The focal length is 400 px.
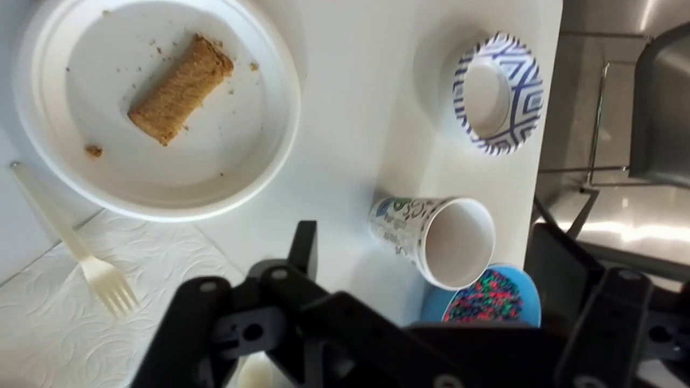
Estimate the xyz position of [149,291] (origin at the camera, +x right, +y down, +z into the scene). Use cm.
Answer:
(-18.4, 8.8, 36.7)

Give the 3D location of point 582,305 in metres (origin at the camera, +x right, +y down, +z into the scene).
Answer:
(0.074, 0.034, 0.125)

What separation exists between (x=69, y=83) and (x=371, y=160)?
29.1 cm

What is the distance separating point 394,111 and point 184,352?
1.353 feet

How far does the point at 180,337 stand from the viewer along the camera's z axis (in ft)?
0.291

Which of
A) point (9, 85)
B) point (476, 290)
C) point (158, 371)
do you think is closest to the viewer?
point (158, 371)

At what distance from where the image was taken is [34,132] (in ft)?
0.991

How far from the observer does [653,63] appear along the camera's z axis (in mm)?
994

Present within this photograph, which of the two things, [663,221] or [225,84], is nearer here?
[225,84]

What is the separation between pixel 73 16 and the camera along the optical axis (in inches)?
12.15

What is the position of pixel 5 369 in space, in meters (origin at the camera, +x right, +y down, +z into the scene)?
(-0.279, 0.141, 0.323)

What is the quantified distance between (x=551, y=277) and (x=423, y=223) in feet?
0.711

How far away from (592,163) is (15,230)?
202.0cm

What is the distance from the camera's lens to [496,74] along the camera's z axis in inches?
20.66

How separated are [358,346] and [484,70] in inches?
19.96

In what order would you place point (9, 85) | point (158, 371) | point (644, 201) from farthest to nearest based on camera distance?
point (644, 201) → point (9, 85) → point (158, 371)

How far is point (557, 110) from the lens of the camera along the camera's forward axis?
1.657m

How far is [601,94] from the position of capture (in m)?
1.759

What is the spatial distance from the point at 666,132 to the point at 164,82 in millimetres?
1202

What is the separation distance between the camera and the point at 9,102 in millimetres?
304

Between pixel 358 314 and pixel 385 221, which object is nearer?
pixel 358 314

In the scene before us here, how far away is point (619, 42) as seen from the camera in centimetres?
178.3

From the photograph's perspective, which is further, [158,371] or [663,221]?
[663,221]
